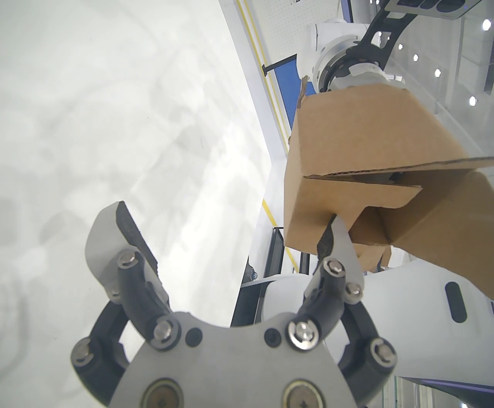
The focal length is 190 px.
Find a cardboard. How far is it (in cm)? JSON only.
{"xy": [402, 184], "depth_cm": 9.3}
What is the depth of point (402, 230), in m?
0.123
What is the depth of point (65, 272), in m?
0.155
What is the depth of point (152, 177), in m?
0.245
